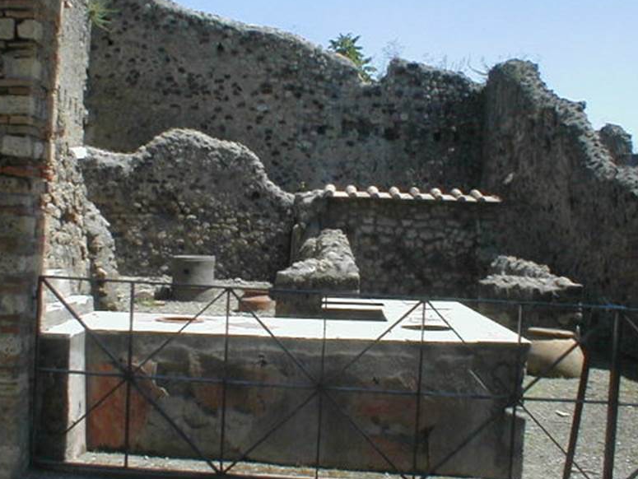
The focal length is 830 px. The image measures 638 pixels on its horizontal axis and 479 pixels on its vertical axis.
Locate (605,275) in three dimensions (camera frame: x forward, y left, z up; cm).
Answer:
(1178, -400, -50)

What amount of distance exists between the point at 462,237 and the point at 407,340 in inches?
352

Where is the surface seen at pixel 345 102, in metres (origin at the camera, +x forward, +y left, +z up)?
(18.47, -0.58, 3.03)

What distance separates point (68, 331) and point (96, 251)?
5.40 metres

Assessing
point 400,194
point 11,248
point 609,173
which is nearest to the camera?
point 11,248

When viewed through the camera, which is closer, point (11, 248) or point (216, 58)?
point (11, 248)

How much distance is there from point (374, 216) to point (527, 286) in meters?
4.03

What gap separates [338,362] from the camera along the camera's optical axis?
540cm

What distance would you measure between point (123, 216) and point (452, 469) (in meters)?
9.92

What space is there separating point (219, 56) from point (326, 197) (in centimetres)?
587

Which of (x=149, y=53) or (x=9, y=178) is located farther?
(x=149, y=53)

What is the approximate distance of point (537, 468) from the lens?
246 inches

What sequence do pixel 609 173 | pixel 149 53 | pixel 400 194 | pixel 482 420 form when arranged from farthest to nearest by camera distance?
pixel 149 53 → pixel 400 194 → pixel 609 173 → pixel 482 420

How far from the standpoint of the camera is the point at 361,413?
17.7ft

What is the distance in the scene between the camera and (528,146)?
14818mm

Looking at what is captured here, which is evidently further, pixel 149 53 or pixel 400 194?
pixel 149 53

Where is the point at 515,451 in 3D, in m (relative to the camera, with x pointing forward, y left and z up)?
(5.40, -1.26, -1.36)

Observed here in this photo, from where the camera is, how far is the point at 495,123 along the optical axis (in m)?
17.1

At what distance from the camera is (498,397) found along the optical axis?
448 centimetres

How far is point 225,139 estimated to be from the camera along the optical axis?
60.2ft

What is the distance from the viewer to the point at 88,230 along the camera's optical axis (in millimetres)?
10223

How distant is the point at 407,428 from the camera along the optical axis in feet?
17.8

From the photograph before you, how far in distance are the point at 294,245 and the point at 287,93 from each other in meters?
5.30
